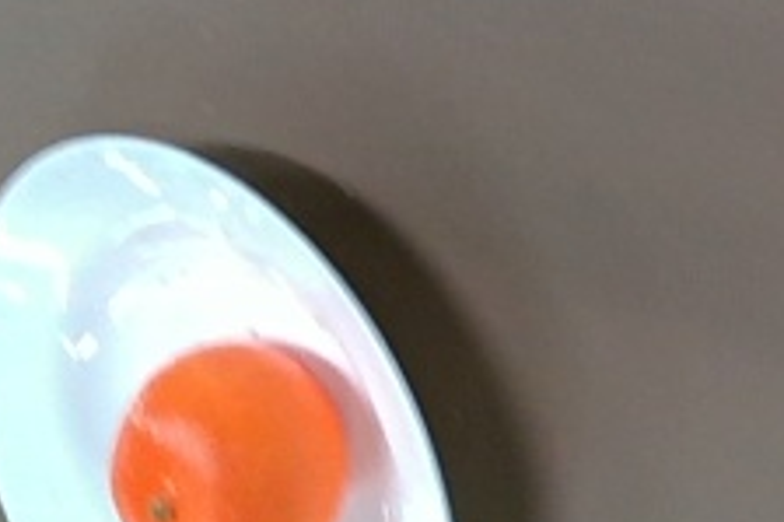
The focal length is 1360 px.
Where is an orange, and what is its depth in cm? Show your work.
Position in the image: (236, 439)
Endpoints: (113, 464), (348, 464)
Span in pixels = 348 - 113 = 235 px
Physical span ≈ 7.0 cm
Depth = focal length · physical span / span in pixels = 1360 · 7.0 / 235 = 40.5 cm
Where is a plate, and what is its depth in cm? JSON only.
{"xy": [127, 253], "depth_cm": 46.3}
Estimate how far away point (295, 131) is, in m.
0.425
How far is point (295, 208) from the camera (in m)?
0.435
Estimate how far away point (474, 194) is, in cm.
39.0
